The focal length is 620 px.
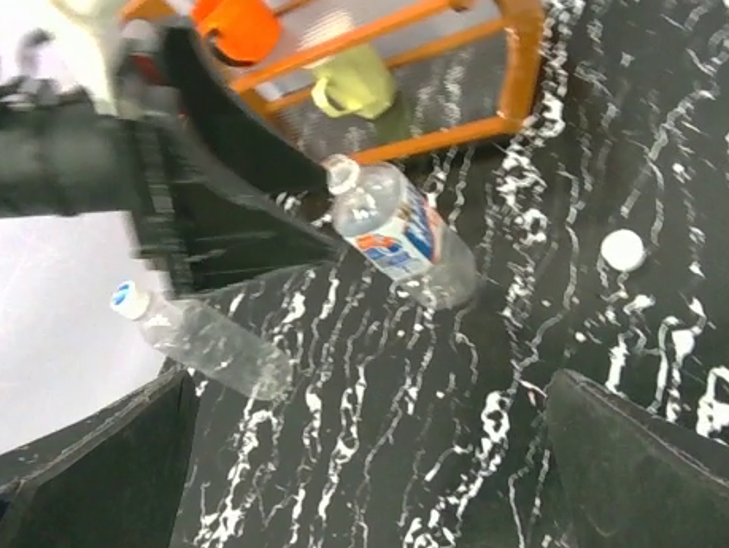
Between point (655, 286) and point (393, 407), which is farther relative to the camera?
point (393, 407)

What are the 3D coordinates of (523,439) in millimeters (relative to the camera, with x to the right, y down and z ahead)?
(129, 134, 497)

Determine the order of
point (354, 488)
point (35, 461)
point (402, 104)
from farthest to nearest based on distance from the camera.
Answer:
point (402, 104) > point (354, 488) > point (35, 461)

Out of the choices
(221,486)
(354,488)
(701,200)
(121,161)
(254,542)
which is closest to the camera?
(121,161)

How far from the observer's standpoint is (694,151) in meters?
0.537

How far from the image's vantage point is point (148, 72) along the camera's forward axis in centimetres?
29.4

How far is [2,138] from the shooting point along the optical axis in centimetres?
28.6

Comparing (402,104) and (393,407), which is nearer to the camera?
(393,407)

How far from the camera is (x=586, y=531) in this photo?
0.119 m

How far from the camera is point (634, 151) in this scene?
1.888ft

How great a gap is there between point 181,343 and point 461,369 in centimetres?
27.3

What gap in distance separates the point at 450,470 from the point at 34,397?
58.5 cm

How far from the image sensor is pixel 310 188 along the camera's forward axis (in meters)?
0.396

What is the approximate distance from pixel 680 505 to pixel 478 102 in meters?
0.712

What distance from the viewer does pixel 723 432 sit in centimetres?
41.1

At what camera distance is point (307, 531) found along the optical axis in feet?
1.909

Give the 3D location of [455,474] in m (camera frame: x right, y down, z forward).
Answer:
(0.077, 0.170, 0.518)

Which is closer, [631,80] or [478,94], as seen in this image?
[631,80]

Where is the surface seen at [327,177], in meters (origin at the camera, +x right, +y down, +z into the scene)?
(-0.023, -0.061, 0.395)

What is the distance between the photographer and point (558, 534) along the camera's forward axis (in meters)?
0.443

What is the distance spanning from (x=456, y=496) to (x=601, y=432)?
0.428 m

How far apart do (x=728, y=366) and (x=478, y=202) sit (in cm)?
30.5

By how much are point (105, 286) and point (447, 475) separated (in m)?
0.596
